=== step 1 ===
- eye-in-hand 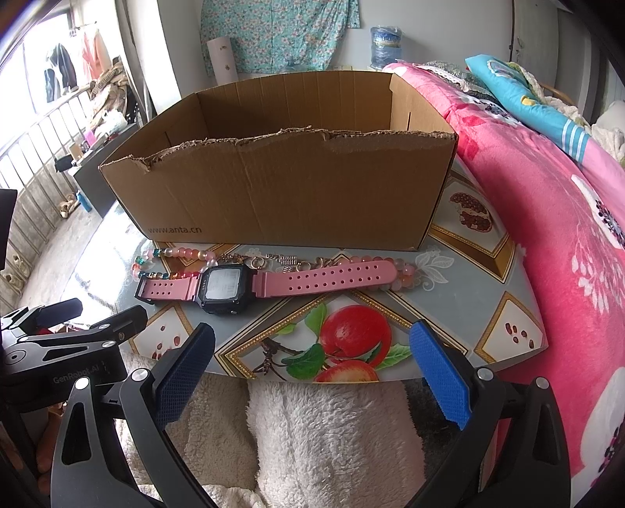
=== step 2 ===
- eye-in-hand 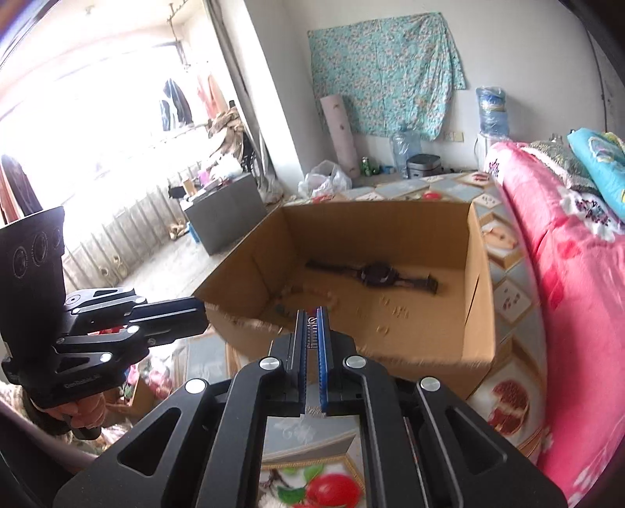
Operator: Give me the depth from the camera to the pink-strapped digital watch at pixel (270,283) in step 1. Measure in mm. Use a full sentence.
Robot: Relative to the camera, the pink-strapped digital watch at pixel (270,283) in step 1 sits at a depth of 185 mm.
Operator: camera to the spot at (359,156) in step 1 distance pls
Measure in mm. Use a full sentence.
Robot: The depth of the spot at (359,156) in step 1 is 133 mm.
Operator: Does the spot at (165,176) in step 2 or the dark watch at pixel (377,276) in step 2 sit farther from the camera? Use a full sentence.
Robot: Checking the spot at (165,176) in step 2 against the dark watch at pixel (377,276) in step 2, the farther from the camera turns out to be the spot at (165,176) in step 2.
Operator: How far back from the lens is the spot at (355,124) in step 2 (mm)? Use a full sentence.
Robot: The depth of the spot at (355,124) in step 2 is 1929 mm.
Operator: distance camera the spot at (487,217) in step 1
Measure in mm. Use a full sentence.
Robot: The spot at (487,217) in step 1 is at a depth of 212 mm.
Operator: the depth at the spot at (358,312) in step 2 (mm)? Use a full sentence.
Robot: Measured from the camera, the spot at (358,312) in step 2 is 313 mm away.
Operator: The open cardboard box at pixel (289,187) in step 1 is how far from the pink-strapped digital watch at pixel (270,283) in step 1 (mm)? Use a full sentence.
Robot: The segment joining the pink-strapped digital watch at pixel (270,283) in step 1 and the open cardboard box at pixel (289,187) in step 1 has a length of 74 mm.
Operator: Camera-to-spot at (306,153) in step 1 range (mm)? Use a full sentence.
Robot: The estimated depth of the spot at (306,153) in step 1 from the camera is 136 mm.
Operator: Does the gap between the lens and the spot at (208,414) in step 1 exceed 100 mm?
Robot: yes
